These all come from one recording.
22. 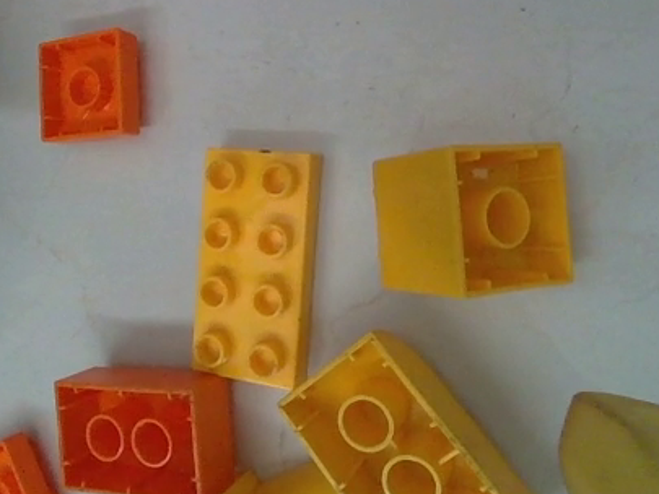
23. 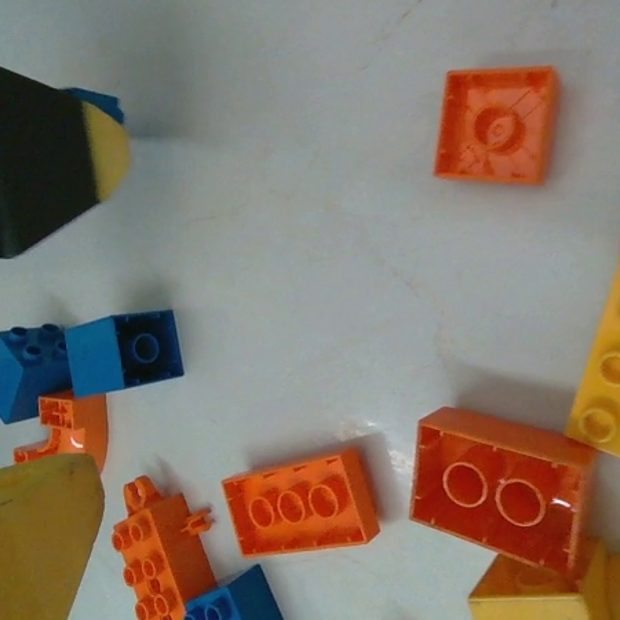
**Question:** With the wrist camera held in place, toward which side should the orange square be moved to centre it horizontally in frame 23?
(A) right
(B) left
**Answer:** (B)

